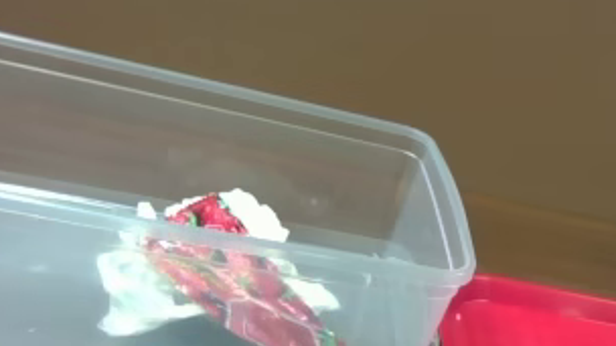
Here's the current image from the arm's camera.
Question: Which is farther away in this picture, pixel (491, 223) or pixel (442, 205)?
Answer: pixel (491, 223)

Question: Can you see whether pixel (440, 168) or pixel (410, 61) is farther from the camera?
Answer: pixel (410, 61)

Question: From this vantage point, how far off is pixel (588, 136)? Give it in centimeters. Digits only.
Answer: 61.0

